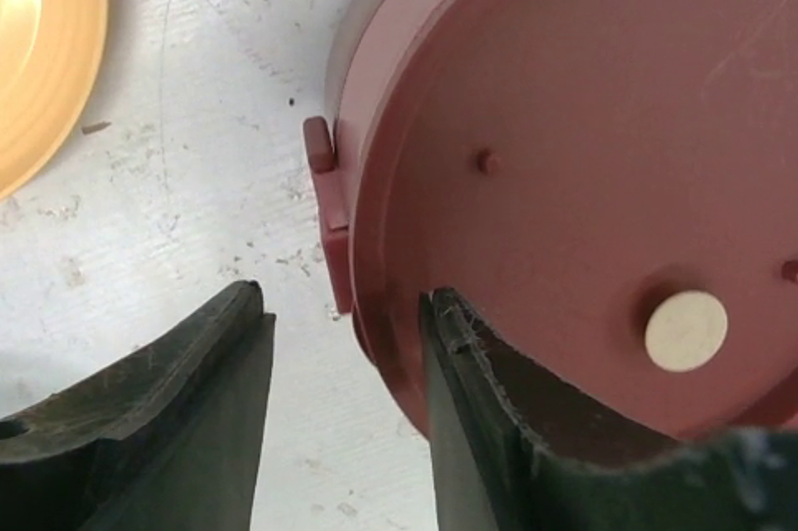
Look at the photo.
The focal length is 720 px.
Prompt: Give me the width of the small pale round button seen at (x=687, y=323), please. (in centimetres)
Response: 2.0 cm.

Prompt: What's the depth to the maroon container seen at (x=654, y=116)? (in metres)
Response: 0.161 m.

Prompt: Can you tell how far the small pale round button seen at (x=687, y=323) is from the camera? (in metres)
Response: 0.171 m.

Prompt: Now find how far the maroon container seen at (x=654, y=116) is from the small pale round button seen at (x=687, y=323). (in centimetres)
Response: 5.1 cm.

